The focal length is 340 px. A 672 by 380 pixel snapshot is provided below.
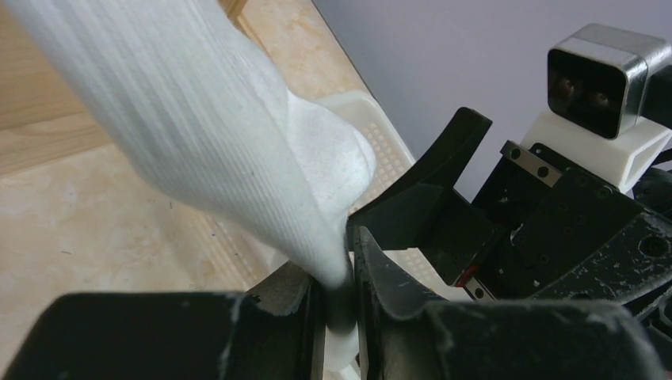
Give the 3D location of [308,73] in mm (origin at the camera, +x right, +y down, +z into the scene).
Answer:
(-56, -196, 574)

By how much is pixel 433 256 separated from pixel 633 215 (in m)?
0.11

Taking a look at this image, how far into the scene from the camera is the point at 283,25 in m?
0.58

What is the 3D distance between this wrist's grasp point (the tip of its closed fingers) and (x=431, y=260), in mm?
105

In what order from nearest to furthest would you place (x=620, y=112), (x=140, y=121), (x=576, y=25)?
(x=140, y=121), (x=620, y=112), (x=576, y=25)

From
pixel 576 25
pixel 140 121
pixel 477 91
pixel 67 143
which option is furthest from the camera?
pixel 477 91

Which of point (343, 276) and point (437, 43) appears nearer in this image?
point (343, 276)

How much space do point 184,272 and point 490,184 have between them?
1.018 feet

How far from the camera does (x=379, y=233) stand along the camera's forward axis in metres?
0.21

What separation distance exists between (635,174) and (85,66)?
0.21 m

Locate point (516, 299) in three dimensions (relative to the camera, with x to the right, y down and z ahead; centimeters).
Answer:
(9.9, 6.2, 19.2)

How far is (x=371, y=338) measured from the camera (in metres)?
0.07

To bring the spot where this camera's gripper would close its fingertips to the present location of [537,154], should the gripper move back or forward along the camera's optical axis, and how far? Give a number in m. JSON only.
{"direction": "forward", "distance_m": 0.040}

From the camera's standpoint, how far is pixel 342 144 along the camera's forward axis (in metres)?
0.11

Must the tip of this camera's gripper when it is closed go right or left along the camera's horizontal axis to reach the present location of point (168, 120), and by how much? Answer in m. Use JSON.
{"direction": "left", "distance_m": 0.035}

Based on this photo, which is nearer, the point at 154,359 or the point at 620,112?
the point at 154,359

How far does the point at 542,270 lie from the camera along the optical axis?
176 mm

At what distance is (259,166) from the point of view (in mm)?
79

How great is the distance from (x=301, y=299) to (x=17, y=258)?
341mm

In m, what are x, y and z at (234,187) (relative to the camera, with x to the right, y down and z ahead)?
(-0.024, -0.001, 0.078)

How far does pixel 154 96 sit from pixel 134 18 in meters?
0.01

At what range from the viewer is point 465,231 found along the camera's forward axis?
0.693 ft

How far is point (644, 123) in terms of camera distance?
15.8cm

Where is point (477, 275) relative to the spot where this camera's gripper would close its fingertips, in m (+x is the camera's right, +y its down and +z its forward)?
(0.085, 0.034, 0.064)

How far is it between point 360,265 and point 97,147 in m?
0.36

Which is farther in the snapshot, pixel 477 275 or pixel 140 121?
pixel 477 275

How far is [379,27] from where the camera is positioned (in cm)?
66.8
